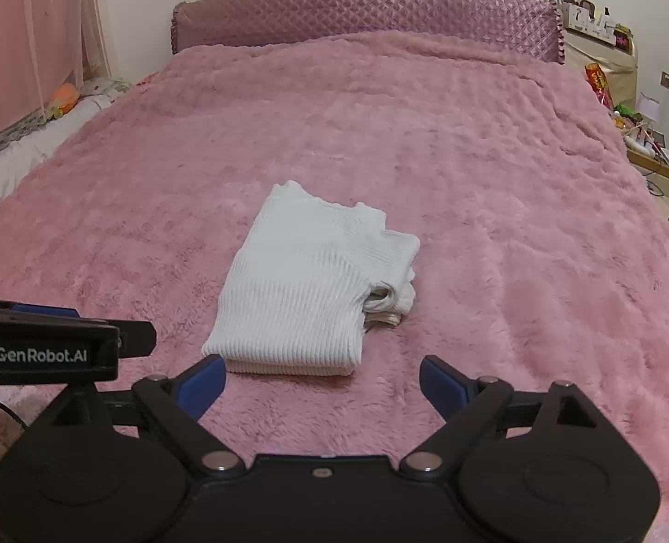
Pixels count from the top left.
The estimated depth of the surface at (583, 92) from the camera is 89.7cm.
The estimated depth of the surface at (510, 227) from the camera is 47.0cm.
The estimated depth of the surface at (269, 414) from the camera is 27.7cm.
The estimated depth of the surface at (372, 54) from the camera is 121.0cm.
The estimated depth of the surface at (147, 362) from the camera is 31.2cm.
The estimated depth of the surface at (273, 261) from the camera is 37.7cm.
